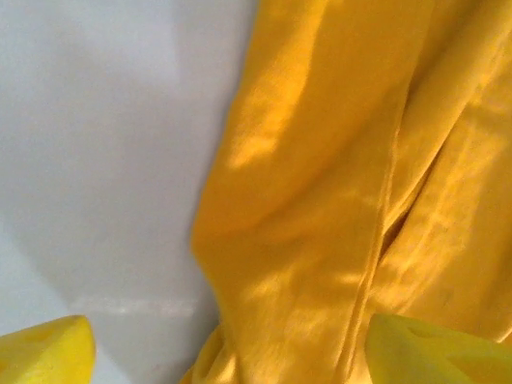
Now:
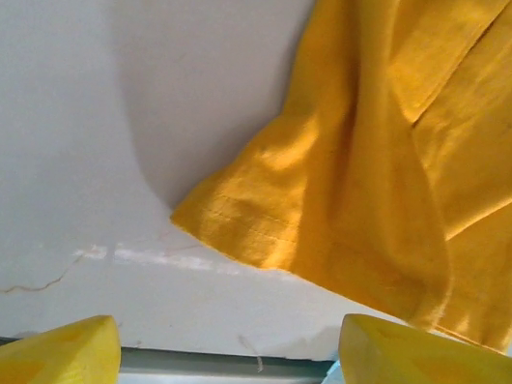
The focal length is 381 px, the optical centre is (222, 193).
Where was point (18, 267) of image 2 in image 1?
out of view
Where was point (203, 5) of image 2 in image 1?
[45, 290]
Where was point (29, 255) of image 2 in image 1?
out of view
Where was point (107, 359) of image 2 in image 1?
on the gripper
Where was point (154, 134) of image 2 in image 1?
out of view
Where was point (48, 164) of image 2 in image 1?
out of view
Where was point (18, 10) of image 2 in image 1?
out of view
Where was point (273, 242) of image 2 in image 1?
out of view
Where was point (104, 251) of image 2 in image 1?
out of view
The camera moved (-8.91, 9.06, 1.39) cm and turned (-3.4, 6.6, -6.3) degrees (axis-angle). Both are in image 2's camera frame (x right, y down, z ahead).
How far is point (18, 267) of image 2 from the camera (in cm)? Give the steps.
Match in image 1: out of view, so can't triangulate
Depth by eye ≈ 14.2 cm
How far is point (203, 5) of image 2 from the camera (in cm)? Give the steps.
Match in image 1: (45, 290)
Lens distortion: small
Without the rotation = (45, 290) rotated by (3.4, -6.6, 6.3) degrees = (-18, 248)
Disparity in y = 248 - 5 = 243 px
Pixels from centre = 248 - 193 = 55 px
Depth = (focal length × move down - pixels from centre × move ahead) / disparity = (381 × 9.06 - 55 × 1.39) / 243 = (3451.86 - 76.45) / 243 = 3375.41 / 243 = 13.9 cm
